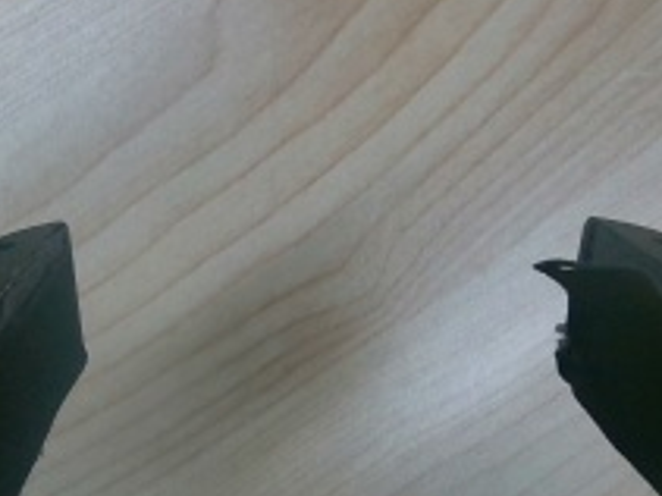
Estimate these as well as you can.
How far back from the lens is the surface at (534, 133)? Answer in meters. around 0.168 m
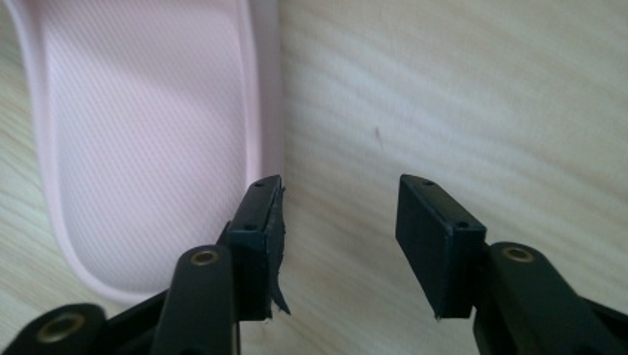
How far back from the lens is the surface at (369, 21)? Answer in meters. around 0.161 m
